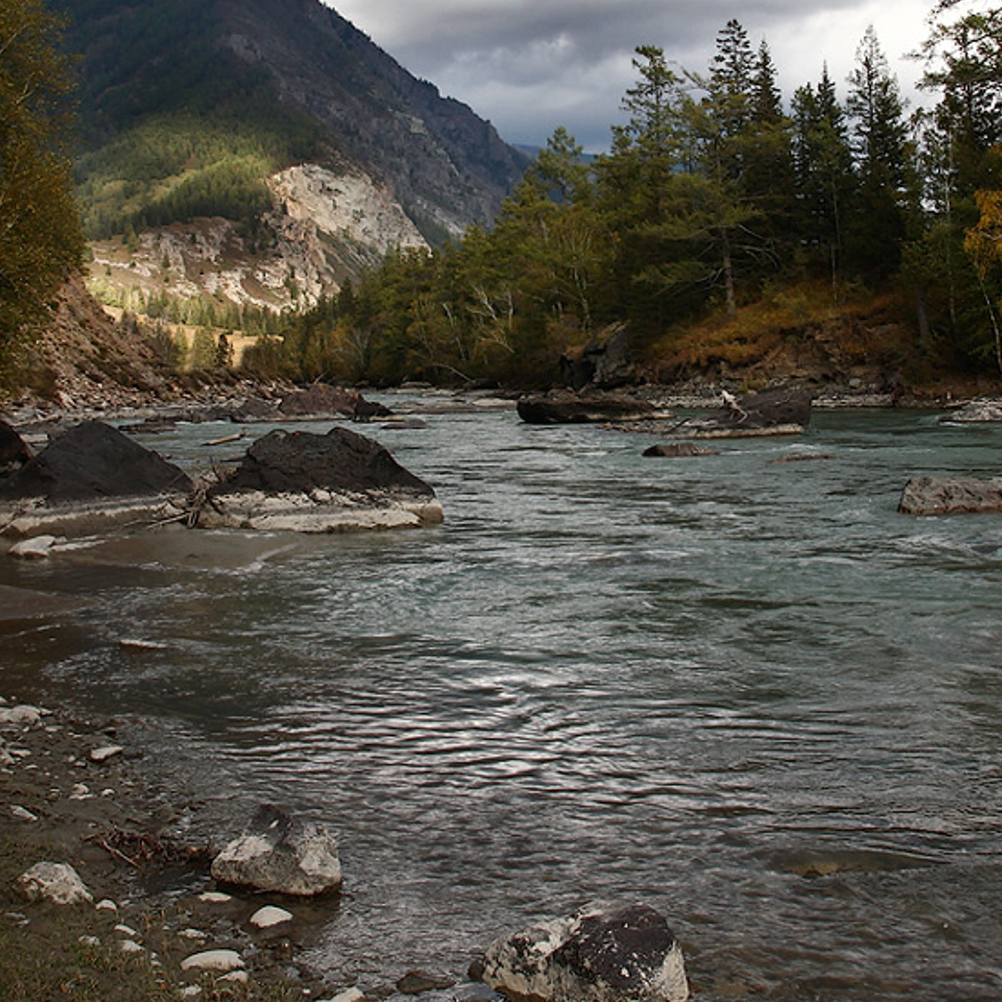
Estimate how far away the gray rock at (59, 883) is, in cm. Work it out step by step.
Endpoints: (19, 883), (88, 890)
Physical span ≈ 33.8 cm
Span in the image = √((88 − 19)² + (890 − 883)²) = 69 px
Focal length ≈ 1120 px
Distance = focal length × physical span / span in the image = 1120 × 33.8 / 69 = 548.6 cm
